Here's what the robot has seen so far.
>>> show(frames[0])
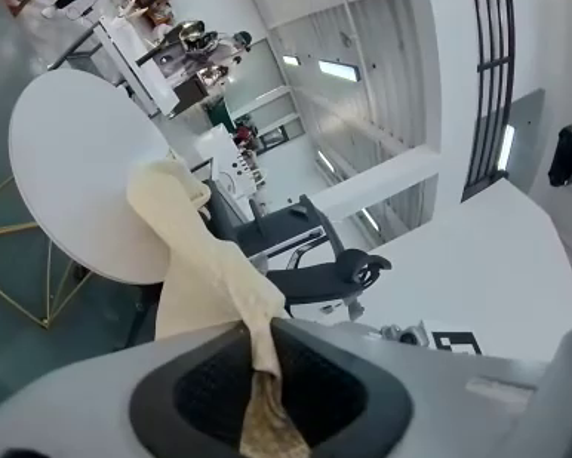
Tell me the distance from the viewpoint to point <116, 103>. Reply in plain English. Somewhere near 0.4 meters.
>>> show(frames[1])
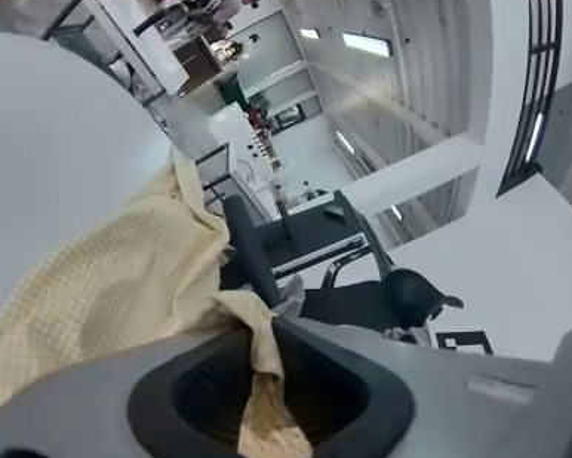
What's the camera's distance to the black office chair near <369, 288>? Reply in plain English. Around 0.9 meters.
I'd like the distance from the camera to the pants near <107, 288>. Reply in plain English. Its depth is about 0.2 meters.
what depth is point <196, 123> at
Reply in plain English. Maybe 3.0 meters.
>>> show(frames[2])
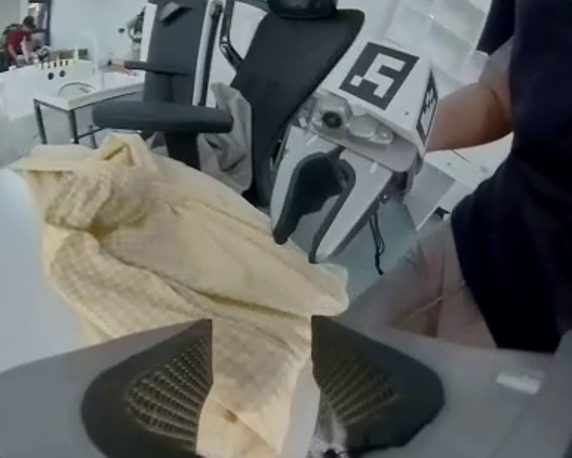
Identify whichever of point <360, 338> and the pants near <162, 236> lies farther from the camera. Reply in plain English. The pants near <162, 236> lies farther out.
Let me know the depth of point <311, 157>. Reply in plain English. Somewhere near 0.2 meters.
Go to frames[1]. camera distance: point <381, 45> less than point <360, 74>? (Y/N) Y
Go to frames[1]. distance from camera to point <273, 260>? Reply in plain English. About 1.1 meters from the camera.
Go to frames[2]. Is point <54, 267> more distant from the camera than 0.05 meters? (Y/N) Y
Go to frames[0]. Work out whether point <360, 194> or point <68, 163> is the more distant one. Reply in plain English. Point <360, 194>.
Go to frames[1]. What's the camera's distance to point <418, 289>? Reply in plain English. It's roughly 0.7 meters from the lens.
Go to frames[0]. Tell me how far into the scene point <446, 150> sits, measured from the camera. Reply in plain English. About 1.8 meters.
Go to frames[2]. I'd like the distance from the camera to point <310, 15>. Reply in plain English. Somewhere near 0.5 meters.
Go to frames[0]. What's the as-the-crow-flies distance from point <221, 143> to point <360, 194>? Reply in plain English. I get 3.0 meters.
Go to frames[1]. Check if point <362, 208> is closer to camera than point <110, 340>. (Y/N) N
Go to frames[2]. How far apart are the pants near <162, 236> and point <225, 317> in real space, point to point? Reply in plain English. I'd say 0.1 meters.
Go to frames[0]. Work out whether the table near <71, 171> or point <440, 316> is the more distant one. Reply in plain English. Point <440, 316> is the farther one.
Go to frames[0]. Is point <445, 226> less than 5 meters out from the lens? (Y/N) Y
